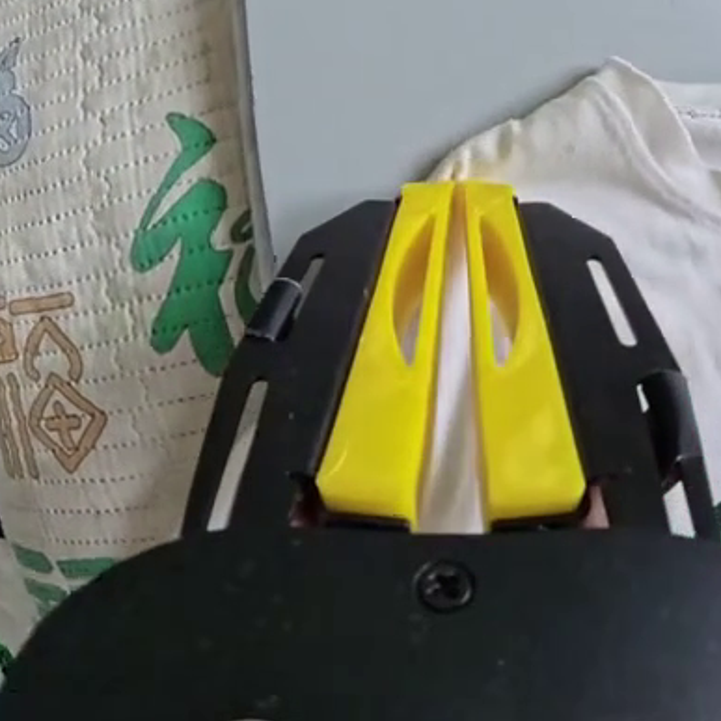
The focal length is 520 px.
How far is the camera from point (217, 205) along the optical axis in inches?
7.76

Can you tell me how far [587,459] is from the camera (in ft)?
0.225

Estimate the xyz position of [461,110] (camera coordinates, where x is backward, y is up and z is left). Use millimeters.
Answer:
(-175, 92, -36)

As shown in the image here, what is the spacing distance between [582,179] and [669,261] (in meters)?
0.051

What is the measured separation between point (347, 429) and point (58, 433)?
19.1 centimetres

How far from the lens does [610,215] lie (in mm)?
181

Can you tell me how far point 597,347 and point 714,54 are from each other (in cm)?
19.5

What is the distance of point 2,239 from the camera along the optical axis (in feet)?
0.702

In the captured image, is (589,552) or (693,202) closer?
(589,552)

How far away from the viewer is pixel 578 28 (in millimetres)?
169

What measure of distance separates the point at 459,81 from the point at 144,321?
0.515ft

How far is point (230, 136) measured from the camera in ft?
0.638

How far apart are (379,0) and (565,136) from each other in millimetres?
94

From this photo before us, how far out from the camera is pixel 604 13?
16.8 cm

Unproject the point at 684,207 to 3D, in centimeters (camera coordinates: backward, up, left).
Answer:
(-17.7, 5.5, -13.0)

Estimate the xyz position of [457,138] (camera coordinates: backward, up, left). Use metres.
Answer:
(-0.176, 0.080, -0.035)

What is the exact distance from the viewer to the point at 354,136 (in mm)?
178

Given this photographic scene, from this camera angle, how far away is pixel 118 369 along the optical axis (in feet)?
0.685

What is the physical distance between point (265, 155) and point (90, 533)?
178 millimetres

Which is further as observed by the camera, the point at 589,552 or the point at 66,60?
the point at 66,60

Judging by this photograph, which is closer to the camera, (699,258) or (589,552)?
(589,552)
